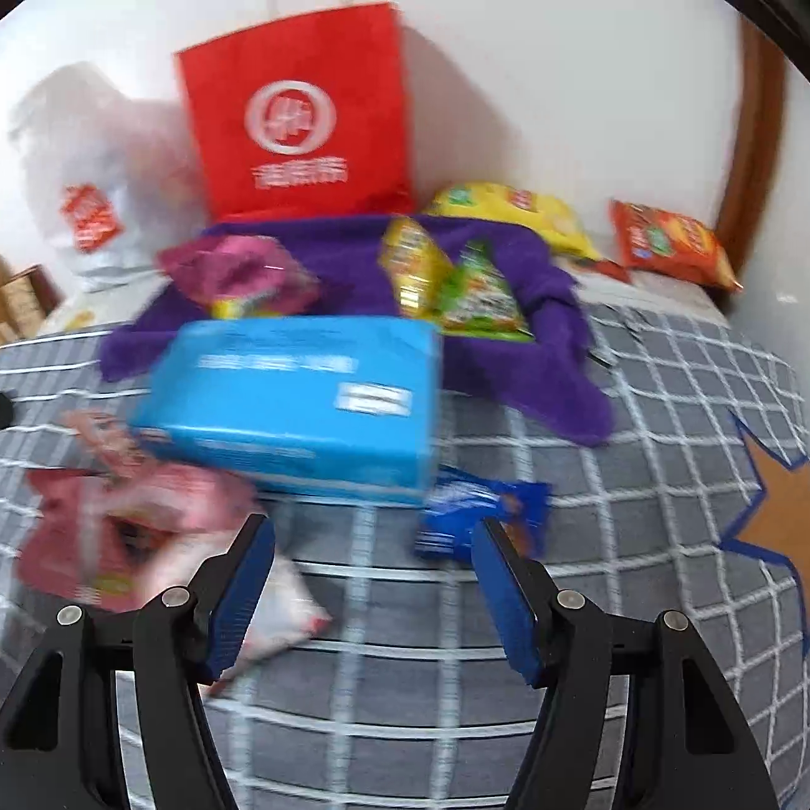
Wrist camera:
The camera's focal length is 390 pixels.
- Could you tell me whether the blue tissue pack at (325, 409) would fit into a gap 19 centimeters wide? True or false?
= true
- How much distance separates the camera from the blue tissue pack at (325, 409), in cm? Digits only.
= 16.4
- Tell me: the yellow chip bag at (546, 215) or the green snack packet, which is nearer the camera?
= green snack packet
